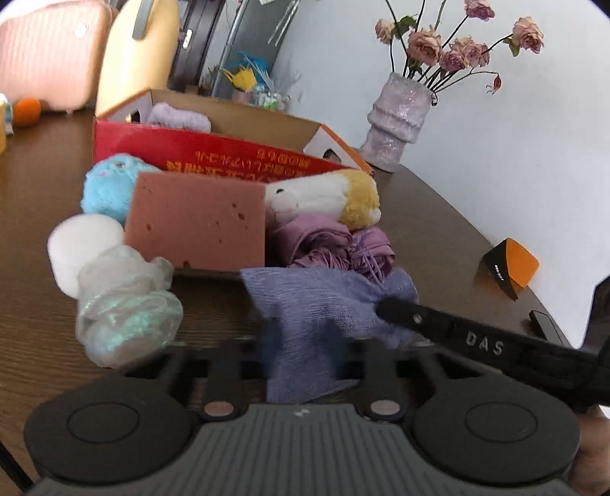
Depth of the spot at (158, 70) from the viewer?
Around 37.6 cm.
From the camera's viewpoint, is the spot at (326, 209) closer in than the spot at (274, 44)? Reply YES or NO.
YES.
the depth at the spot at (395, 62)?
Around 93.7 cm.
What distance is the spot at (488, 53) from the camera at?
Around 42.7 cm.
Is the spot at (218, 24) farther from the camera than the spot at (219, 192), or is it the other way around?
The spot at (218, 24).
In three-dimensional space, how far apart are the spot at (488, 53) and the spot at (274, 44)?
Around 272.1 cm.
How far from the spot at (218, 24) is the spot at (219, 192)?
Around 472.9 cm.
